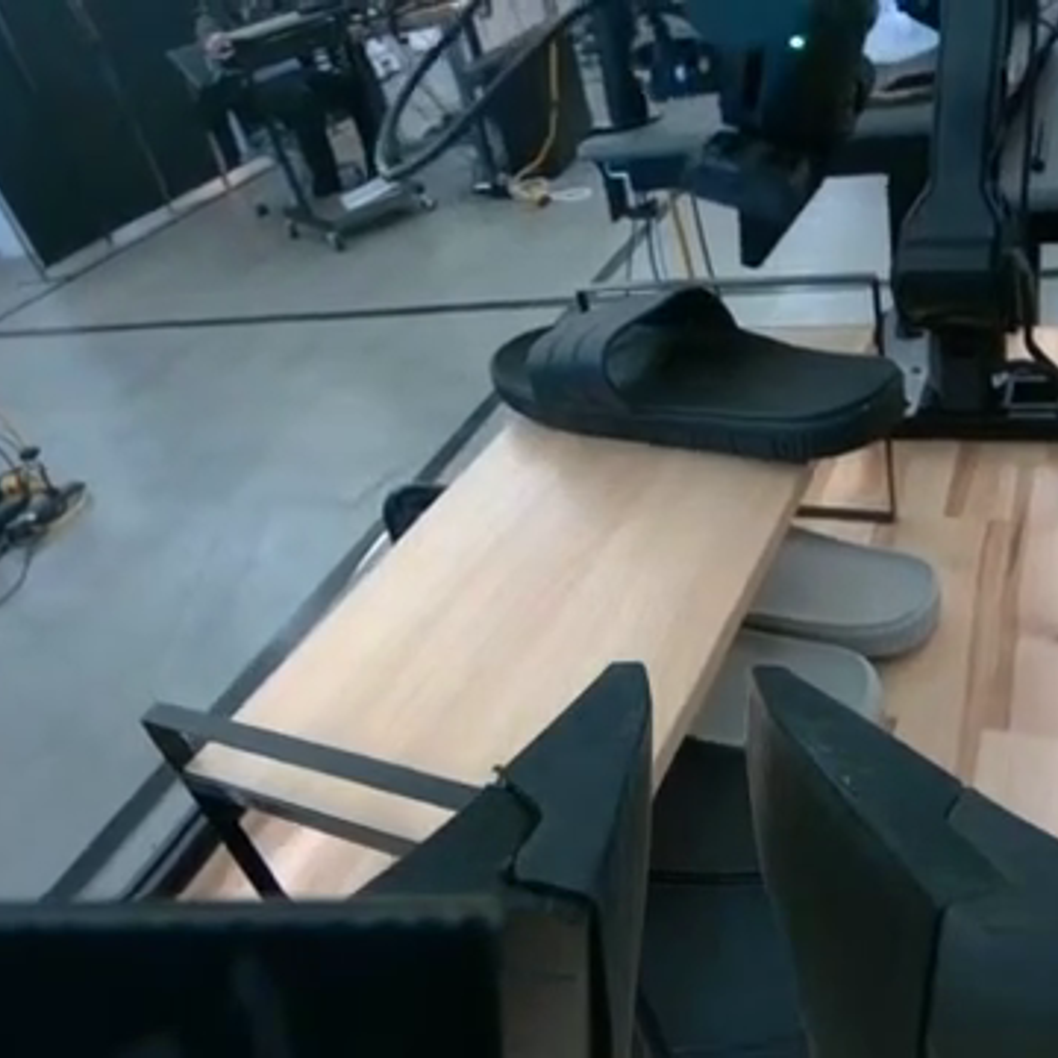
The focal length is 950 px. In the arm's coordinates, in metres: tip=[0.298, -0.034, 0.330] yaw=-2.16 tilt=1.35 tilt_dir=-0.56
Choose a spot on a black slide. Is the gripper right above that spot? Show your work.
Black slide: at (645, 368)
Going straight down, the gripper lands: below the image
Error right in the image ≈ -0.011 m
Error up in the image ≈ 0.416 m
Image right, in the arm's axes = (cos(yaw), sin(yaw)) = (cos(-2.16), sin(-2.16)) = (-0.556, -0.831)
Image up, in the arm's axes = (-sin(yaw), cos(yaw)) = (0.831, -0.556)
Move = error right × image right + error up × image up = -0.011 × (-0.556, -0.831) + 0.416 × (0.831, -0.556) = (0.352, -0.222) m
Target = tip + move = (0.298, -0.034) + (0.352, -0.222) = (0.650, -0.256) m
Length of the move = √(0.352² + (-0.222)²) = 0.416 m
Lined up (within 0.02 m)? 0.416 ≥ 0.02, so no
